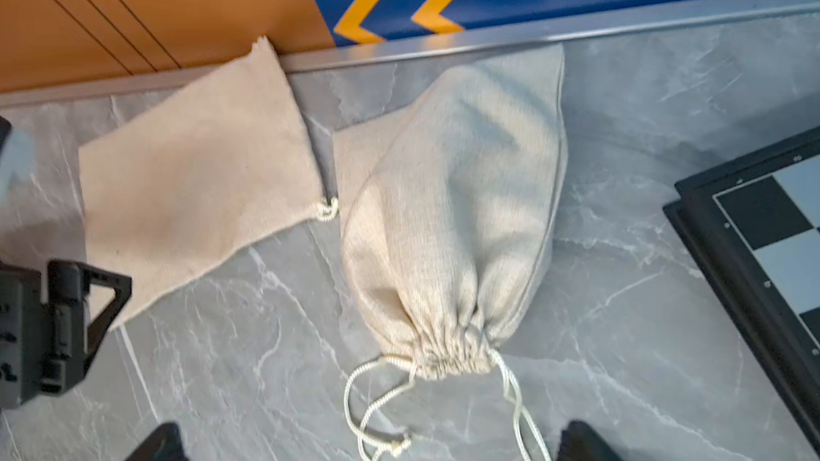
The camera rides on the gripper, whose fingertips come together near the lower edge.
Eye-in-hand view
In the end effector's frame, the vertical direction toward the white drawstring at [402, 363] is down.
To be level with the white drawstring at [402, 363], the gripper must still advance 15.5 cm.
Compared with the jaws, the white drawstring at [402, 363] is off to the right.
